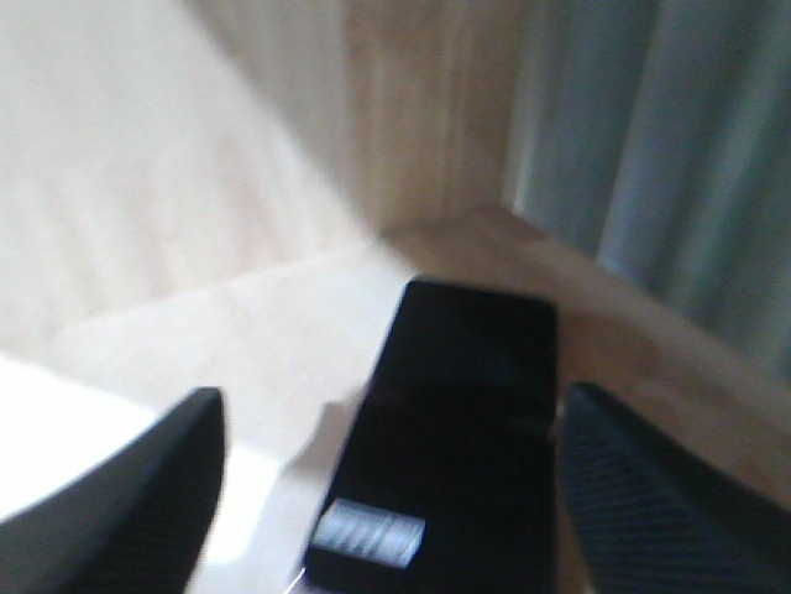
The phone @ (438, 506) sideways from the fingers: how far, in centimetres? Right 1.6 centimetres
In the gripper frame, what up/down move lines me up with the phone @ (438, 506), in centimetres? Down 7.9 centimetres
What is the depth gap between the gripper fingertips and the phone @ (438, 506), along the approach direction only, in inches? 2.7 inches
